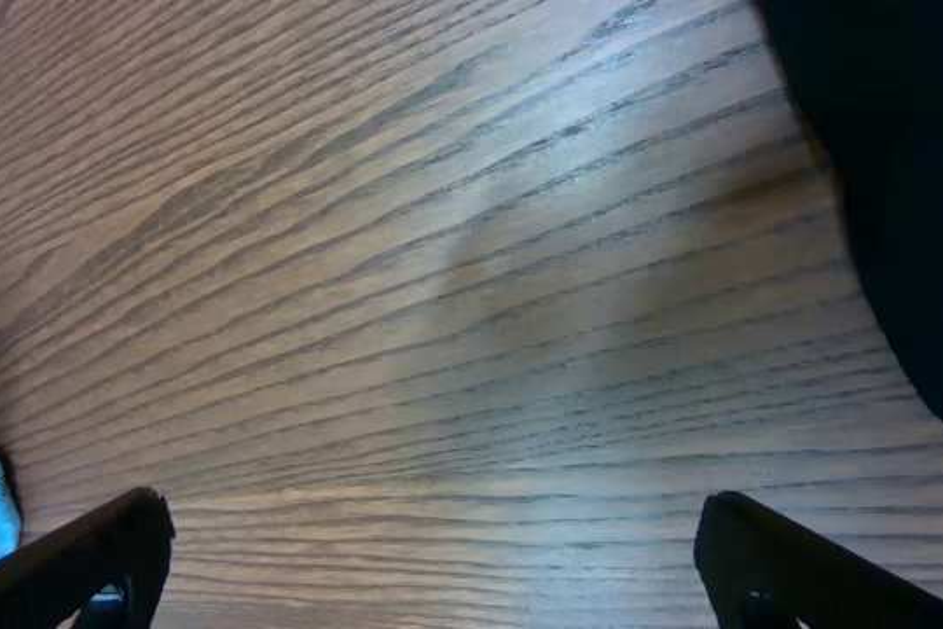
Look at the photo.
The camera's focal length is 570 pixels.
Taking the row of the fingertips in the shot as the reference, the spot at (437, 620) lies below it.
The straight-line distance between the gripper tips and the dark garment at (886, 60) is 12.4 cm.
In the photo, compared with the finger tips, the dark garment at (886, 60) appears higher.
